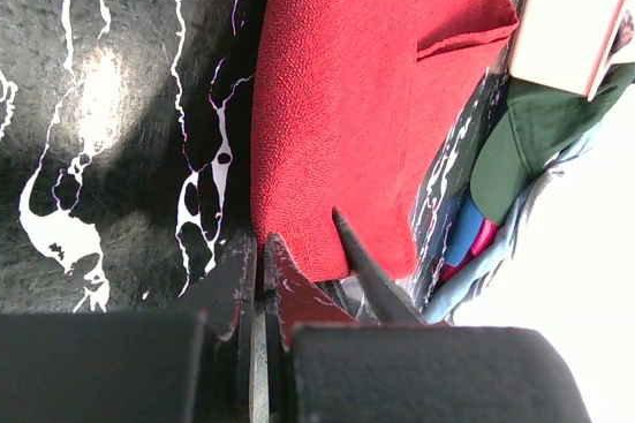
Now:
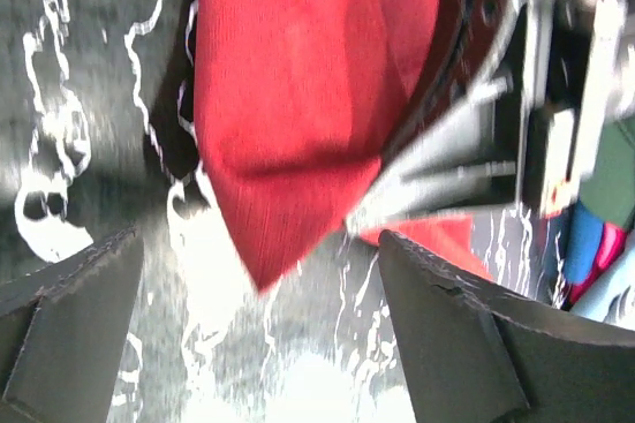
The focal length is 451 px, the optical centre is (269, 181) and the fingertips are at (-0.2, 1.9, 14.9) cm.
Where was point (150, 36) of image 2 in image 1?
out of view
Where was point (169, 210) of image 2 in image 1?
[181, 201]
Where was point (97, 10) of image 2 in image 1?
out of view
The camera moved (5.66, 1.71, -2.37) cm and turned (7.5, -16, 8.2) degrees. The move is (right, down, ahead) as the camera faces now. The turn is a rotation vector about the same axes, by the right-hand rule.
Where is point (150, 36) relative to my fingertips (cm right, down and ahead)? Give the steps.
In image 1: out of view, so can't triangulate
Estimated depth ≈ 16.8 cm
Right of the camera = (x − centre x) × depth ÷ focal length = (150 − 269) × 16.8 ÷ 451 = -4.4 cm
Down from the camera = (y − centre y) × depth ÷ focal length = (36 − 181) × 16.8 ÷ 451 = -5.4 cm
From the fingertips = (right, down, depth) − fingertips = (-4.4, -5.4, 16.8) − (-0.2, 1.9, 14.9) = (-4.2, -7.3, 1.9) cm
Between the fingers? no
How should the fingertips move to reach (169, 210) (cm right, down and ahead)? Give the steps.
In image 1: (181, 201)
Lens distortion: small
Without the rotation = (181, 201) rotated by (-7.5, 16, -8.2) degrees = (316, 264)
Disparity in x = 316 − 169 = 147 px
Pixels from centre = 316 − 269 = 47 px
Depth = (focal length × move right − pixels from centre × move ahead) ÷ disparity = (451 × 5.66 − 47 × (-2.37)) ÷ 147 = (2552.66 − (-111.39)) ÷ 147 = 2664.05 ÷ 147 = 18.1 cm
Right of the camera = (x − centre x) × depth ÷ focal length = (169 − 269) × 18.1 ÷ 451 = -4.0 cm
Down from the camera = (y − centre y) × depth ÷ focal length = (210 − 181) × 18.1 ÷ 451 = 1.2 cm
From the fingertips = (right, down, depth) − fingertips = (-4.0, 1.2, 18.1) − (-0.2, 1.9, 14.9) = (-3.8, -0.7, 3.2) cm
Between the fingers? no
